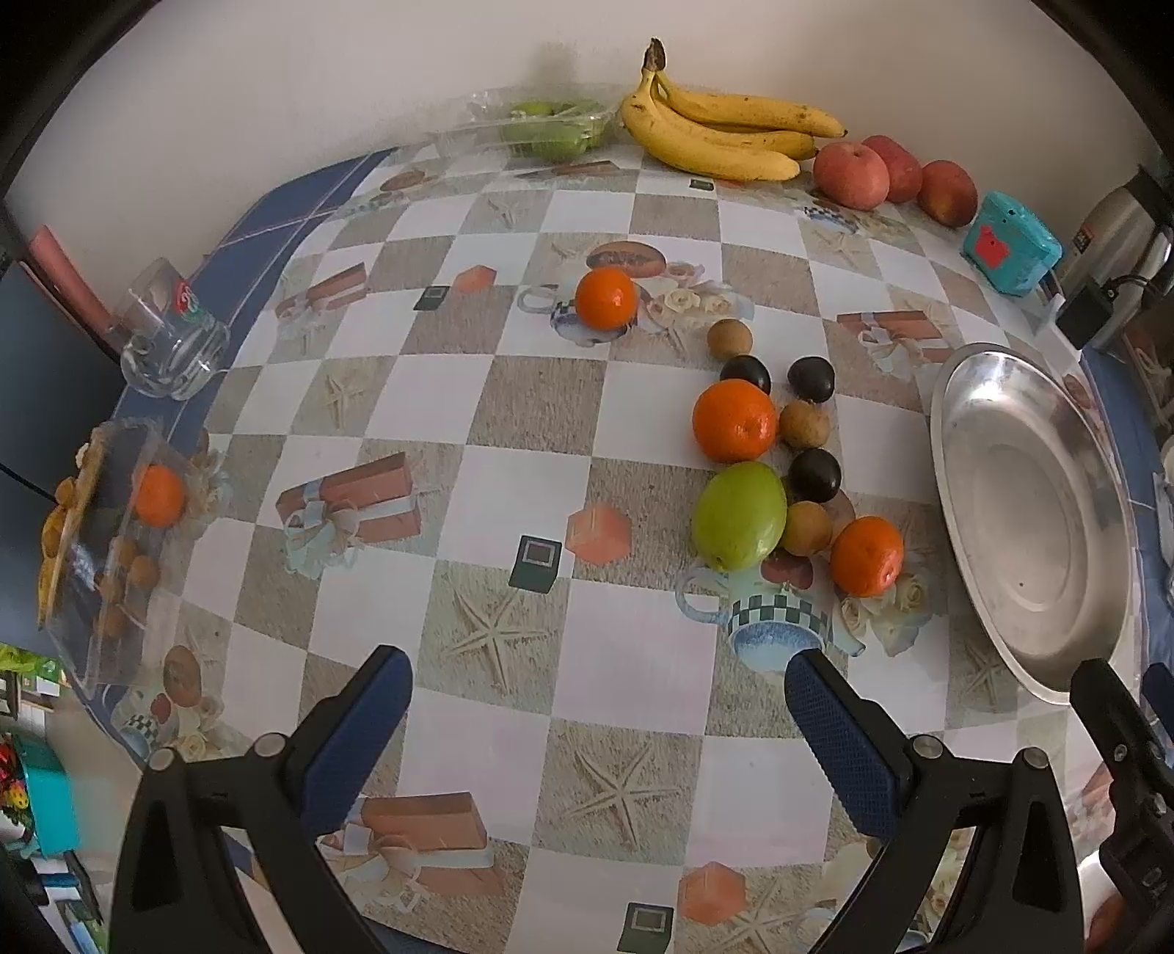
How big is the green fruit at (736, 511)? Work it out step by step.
Actual size: about 4.0 cm
Endpoints: (716, 474), (762, 558)
Size in pixels = sqrt((762 - 716)^2 + (558 - 474)^2) = 96 px
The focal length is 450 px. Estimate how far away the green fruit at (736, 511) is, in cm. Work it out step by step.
Depth = focal length * actual size / size in pixels = 450 * 4.0 / 96 = 18.8 cm
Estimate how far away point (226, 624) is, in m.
0.200
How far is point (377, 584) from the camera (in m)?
0.204
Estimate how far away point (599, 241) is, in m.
0.277
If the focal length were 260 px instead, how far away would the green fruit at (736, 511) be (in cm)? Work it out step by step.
Depth = focal length * actual size / size in pixels = 260 * 4.0 / 96 = 10.8 cm
